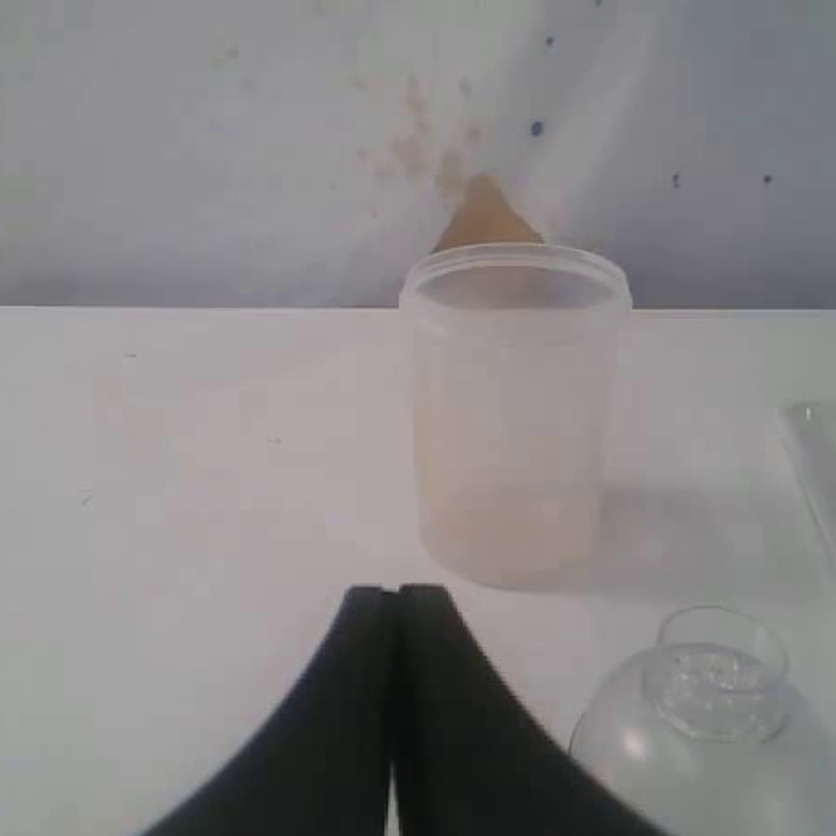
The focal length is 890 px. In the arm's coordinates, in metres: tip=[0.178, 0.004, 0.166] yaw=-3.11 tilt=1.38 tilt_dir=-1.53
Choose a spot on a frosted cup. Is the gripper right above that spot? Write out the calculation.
Frosted cup: at (512, 418)
Going straight down, the gripper lands: below the picture
Error right in the picture: about 0.050 m
Error up in the picture: about 0.223 m
Picture right, in the arm's axes = (cos(yaw), sin(yaw)) = (cos(-3.11), sin(-3.11)) = (-1.000, -0.032)
Picture up, in the arm's axes = (-sin(yaw), cos(yaw)) = (0.032, -1.000)
Move = error right * picture right + error up * picture up = 0.050 * (-1.000, -0.032) + 0.223 * (0.032, -1.000) = (-0.043, -0.225) m
Target = tip + move = (0.178, 0.004) + (-0.043, -0.225) = (0.135, -0.221) m
Length of the move = sqrt((-0.043)^2 + (-0.225)^2) = 0.229 m
Lined up (within 0.02 m)? 0.229 >= 0.02, so no
